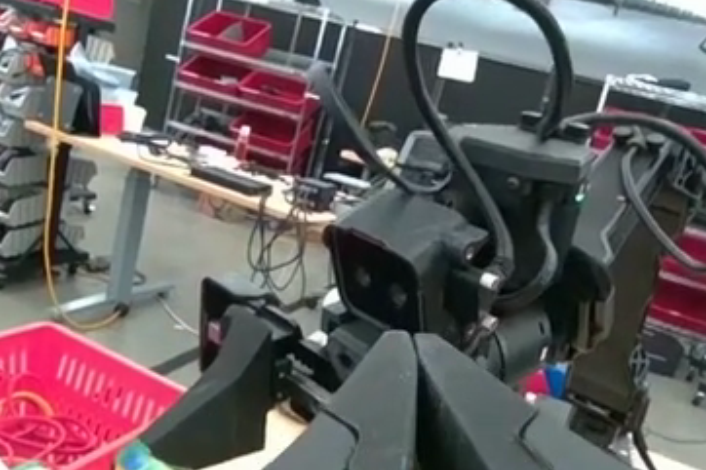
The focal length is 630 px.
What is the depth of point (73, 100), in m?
2.458
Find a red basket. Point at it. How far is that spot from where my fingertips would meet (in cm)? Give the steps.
Where the fingertips would meet: at (414, 368), depth ≈ 11.0 cm
Red basket: at (231, 34), depth ≈ 510.4 cm
Forward = object depth − fingertip depth = 510.4 − 11.0 = 499.4 cm
Right of the fingertips ≈ -102.3 cm
Down from the fingertips ≈ -182.8 cm
Distance = √(forward² + right² + down²) = √(499.4² + (-102.3)² + (-182.8)²) = 541.6 cm
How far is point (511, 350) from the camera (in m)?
0.292
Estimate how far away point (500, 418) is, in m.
0.073
